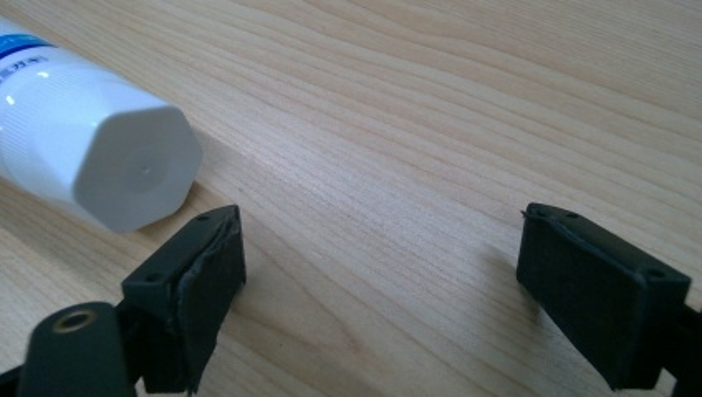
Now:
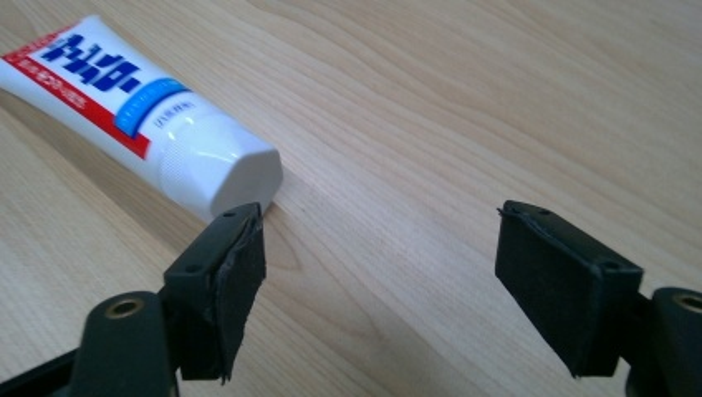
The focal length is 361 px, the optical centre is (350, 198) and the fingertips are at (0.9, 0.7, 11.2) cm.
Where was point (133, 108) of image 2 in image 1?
out of view
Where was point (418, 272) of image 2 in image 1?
[401, 250]
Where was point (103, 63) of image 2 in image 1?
out of view
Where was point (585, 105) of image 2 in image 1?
[590, 14]
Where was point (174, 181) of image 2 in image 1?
[23, 165]
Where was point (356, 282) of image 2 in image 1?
[318, 274]
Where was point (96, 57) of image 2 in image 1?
out of view
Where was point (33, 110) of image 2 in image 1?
out of view
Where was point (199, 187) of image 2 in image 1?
[53, 168]
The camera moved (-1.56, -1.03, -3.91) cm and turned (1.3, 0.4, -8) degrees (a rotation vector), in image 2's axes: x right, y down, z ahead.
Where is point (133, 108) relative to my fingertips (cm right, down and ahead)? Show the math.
Same point in image 1: out of view, so can't triangulate
Depth ~ 13.0 cm
Right of the camera = (x - centre x) * depth / focal length = (133 - 350) * 13.0 / 361 = -7.8 cm
Down from the camera = (y - centre y) * depth / focal length = (108 - 198) * 13.0 / 361 = -3.2 cm
Offset = (right, down, depth) - fingertips = (-7.8, -3.2, 13.0) - (0.9, 0.7, 11.2) = (-8.7, -3.9, 1.8) cm
Is that point where the fingertips would close? no
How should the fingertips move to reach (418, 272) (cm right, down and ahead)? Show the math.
Same point in image 1: (401, 250)
Lens distortion: small
Corrected for the turn = (401, 250) rotated by (-1.3, -0.4, 8) degrees = (390, 265)
Parallax in x = 390 - 418 = -28 px
Pixels from centre = 390 - 350 = 40 px
Depth = (focal length * move right - pixels from centre * move ahead) / parallax = (361 * (-1.56) - 40 * (-3.91)) / (-28) = (-563.16 - (-156.4)) / (-28) = -406.76 / (-28) = 14.5 cm
Right of the camera = (x - centre x) * depth / focal length = (418 - 350) * 14.5 / 361 = 2.7 cm
Down from the camera = (y - centre y) * depth / focal length = (272 - 198) * 14.5 / 361 = 3.0 cm
Offset = (right, down, depth) - fingertips = (2.7, 3.0, 14.5) - (0.9, 0.7, 11.2) = (1.8, 2.3, 3.3) cm
Is that point where the fingertips would close? no
